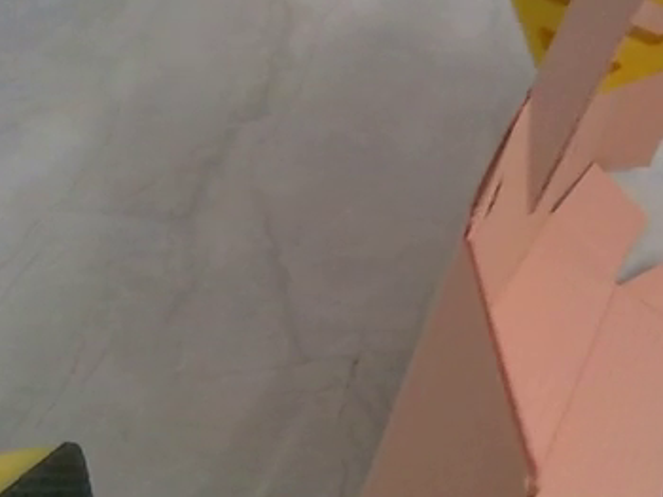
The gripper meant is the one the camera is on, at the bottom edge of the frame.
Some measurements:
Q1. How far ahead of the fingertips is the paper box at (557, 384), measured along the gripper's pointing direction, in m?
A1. Roughly 0.138 m.

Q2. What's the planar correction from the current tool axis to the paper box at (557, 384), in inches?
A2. Right 2.5 in, down 3.8 in.

